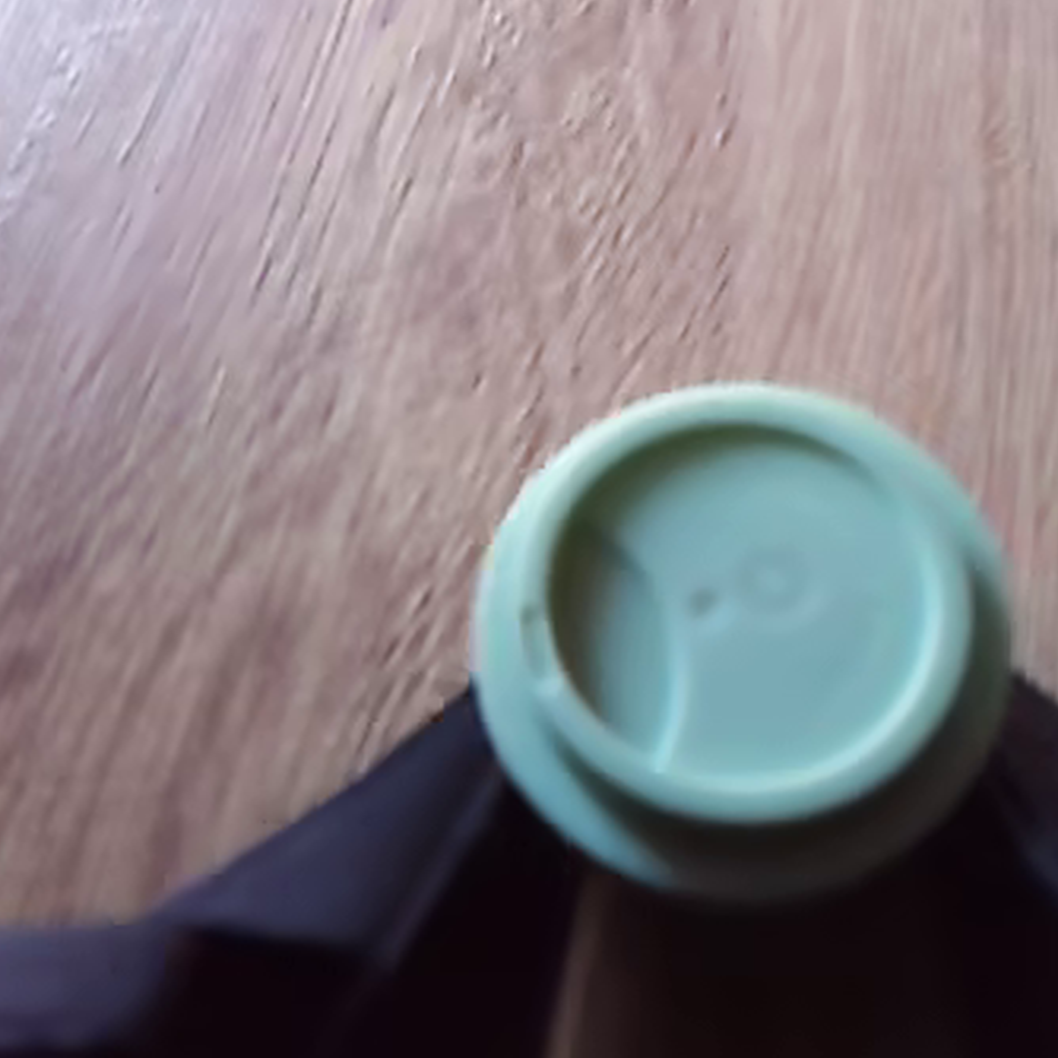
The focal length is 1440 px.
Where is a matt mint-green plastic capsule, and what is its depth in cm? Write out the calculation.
Location: (742, 635)
Edges: (739, 384), (739, 904)
Size in the image = 904 − 384 = 520 px
Real size ≈ 3.1 cm
Distance from the camera = focal length × real size ÷ size in the image = 1440 × 3.1 ÷ 520 = 8.6 cm
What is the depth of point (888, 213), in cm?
16.3
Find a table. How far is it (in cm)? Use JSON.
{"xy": [289, 188], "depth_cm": 16.9}
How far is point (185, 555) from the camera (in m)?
0.144
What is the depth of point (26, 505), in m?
0.147
